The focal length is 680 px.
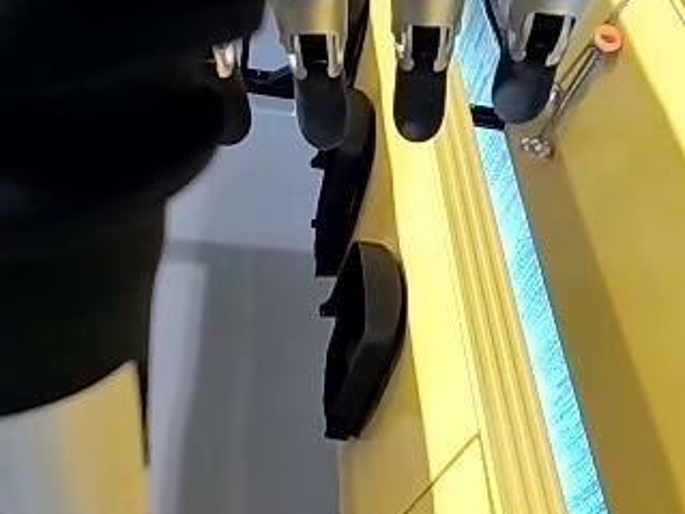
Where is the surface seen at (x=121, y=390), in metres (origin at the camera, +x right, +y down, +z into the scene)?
(-0.022, 0.013, 0.071)

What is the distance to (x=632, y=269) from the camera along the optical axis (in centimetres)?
74.4

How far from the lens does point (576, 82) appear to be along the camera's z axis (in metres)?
0.874

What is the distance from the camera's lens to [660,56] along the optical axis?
2.339 ft

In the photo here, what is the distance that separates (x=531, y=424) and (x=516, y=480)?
0.027 meters

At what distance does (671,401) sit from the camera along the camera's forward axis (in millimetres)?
666

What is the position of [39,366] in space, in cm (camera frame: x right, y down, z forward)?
(-2.7, 1.0, 6.4)

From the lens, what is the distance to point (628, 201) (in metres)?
0.755

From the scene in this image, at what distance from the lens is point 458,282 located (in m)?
0.326

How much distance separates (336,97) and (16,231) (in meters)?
0.131

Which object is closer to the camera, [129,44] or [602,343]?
[129,44]

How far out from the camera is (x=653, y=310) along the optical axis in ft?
2.308

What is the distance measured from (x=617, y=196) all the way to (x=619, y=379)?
21.4 centimetres

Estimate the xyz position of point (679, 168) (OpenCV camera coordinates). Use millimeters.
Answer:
(348, -91, 675)

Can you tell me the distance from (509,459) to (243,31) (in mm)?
250

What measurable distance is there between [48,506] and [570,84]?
930 mm

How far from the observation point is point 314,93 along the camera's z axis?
0.173 metres

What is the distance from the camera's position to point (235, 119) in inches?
6.34

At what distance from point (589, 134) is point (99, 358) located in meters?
0.864

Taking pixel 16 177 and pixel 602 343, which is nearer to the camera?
pixel 16 177

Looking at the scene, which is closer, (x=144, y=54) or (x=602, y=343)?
(x=144, y=54)
